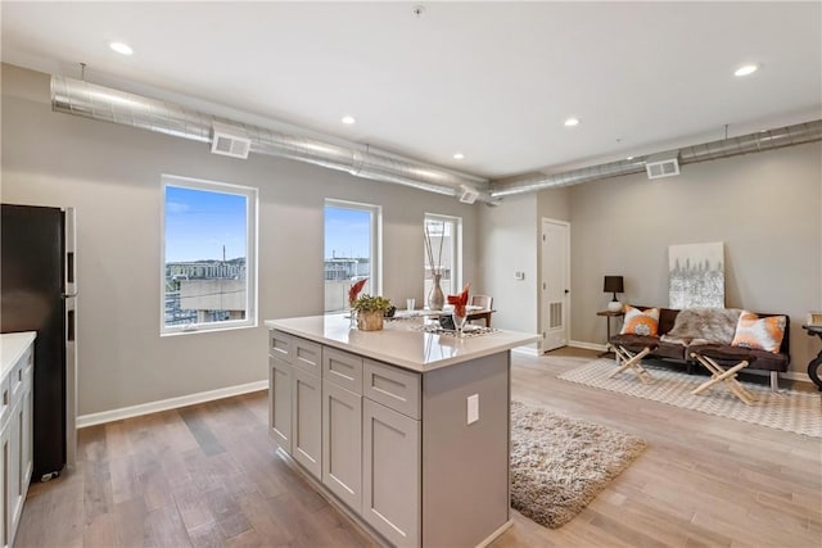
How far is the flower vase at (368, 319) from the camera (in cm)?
247.9
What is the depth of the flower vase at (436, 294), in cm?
322.5
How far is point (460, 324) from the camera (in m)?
2.21
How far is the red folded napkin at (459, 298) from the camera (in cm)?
218.4
